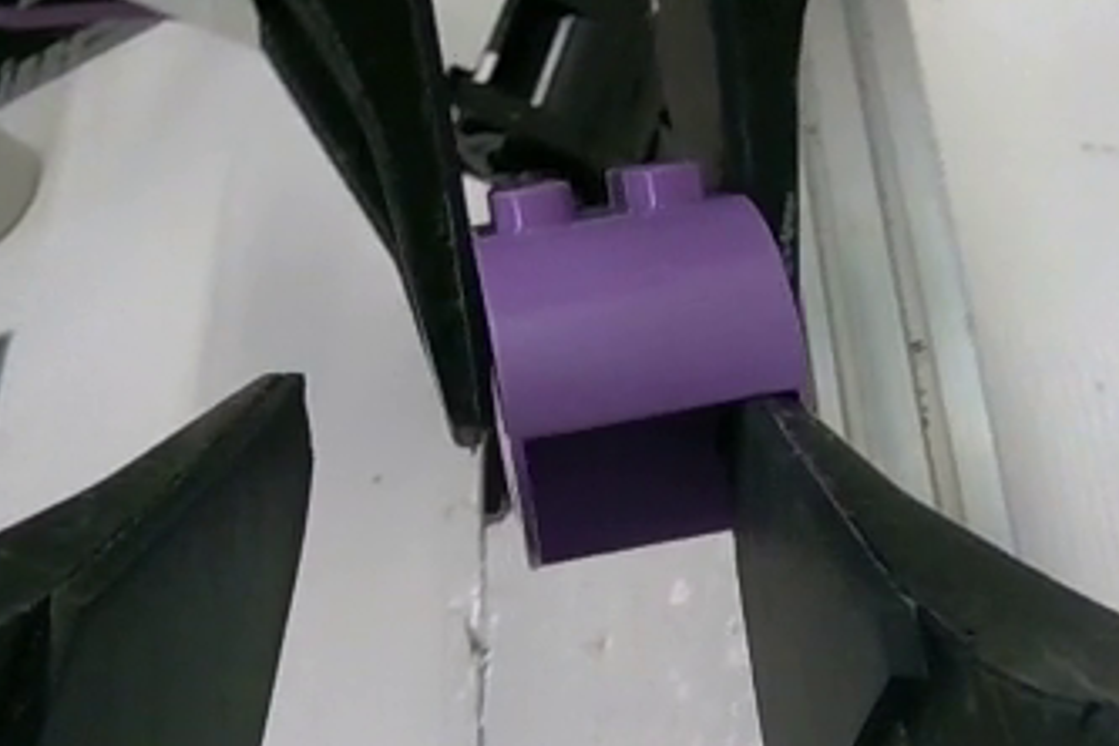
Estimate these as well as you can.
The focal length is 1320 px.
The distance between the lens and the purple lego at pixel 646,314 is 137 millimetres.
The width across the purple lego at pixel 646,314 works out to 32 millimetres.
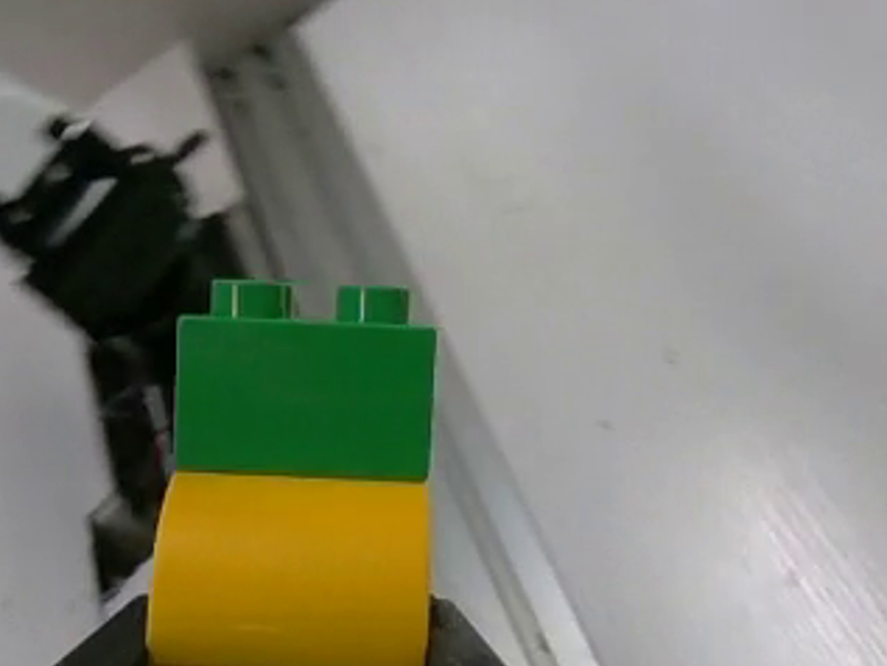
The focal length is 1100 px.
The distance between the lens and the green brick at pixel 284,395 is 135 millimetres.
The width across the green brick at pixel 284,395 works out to 19 millimetres.
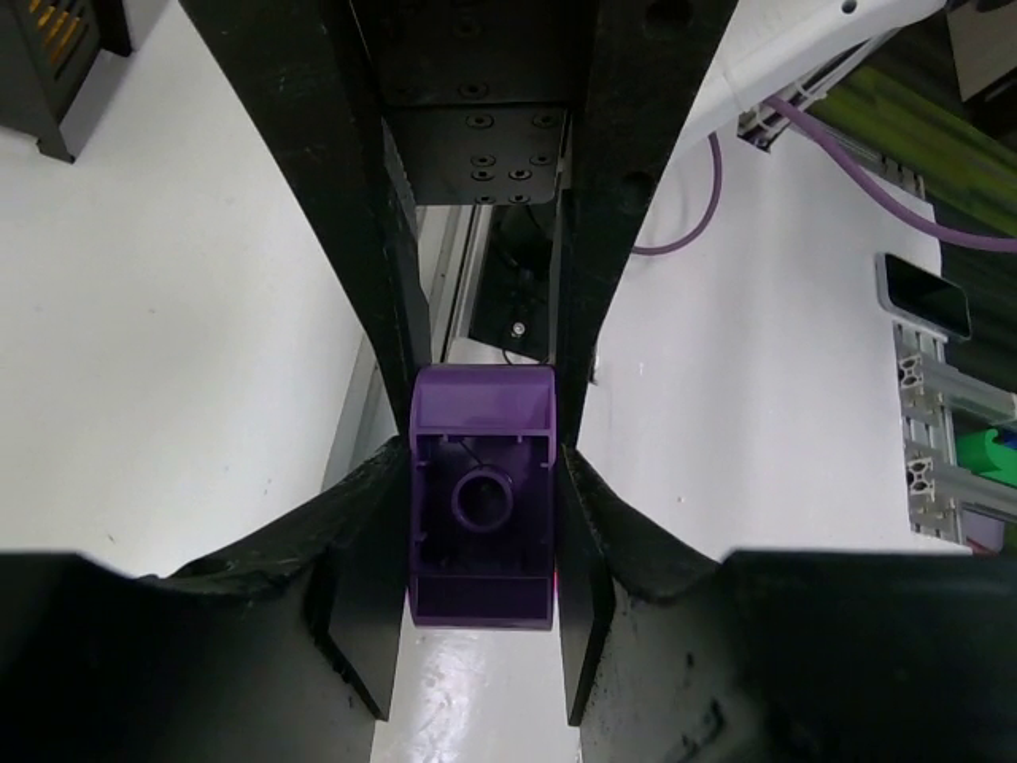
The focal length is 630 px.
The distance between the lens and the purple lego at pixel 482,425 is 141 millimetres.
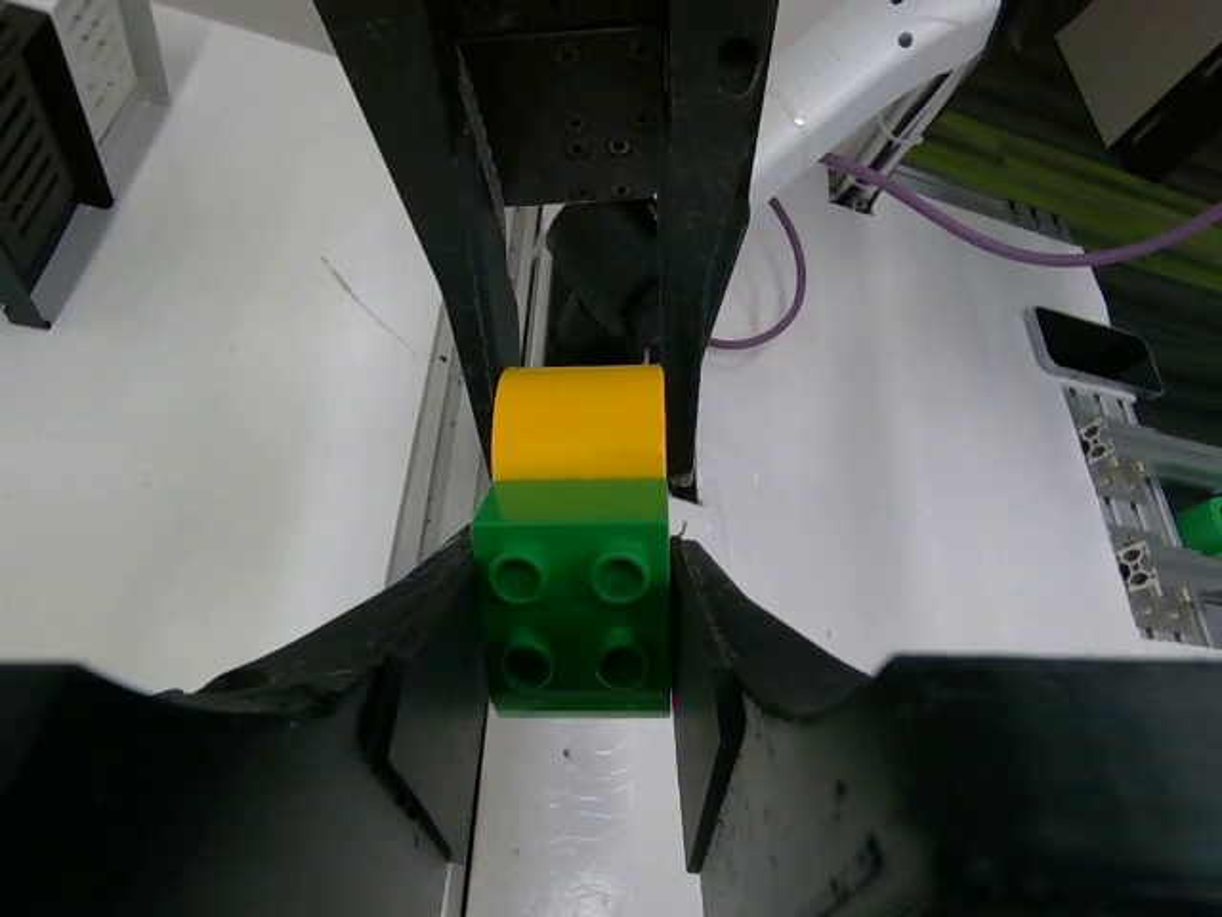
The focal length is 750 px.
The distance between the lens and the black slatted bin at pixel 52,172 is 424 millimetres.
